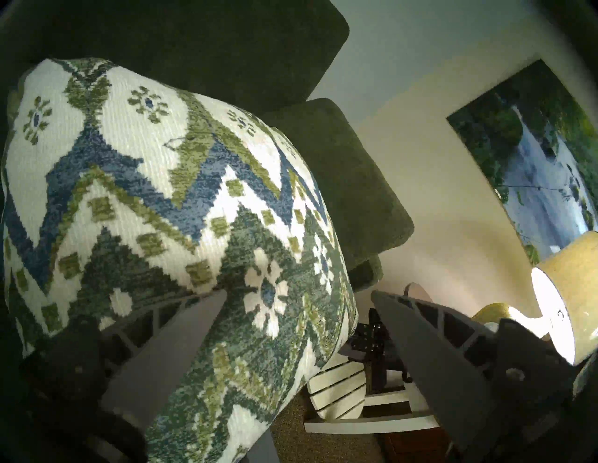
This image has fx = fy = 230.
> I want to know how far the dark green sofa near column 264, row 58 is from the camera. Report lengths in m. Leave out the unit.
0.514
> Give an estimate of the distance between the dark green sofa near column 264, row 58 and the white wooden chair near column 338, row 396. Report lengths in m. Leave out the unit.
1.330
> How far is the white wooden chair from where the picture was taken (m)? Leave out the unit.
0.995
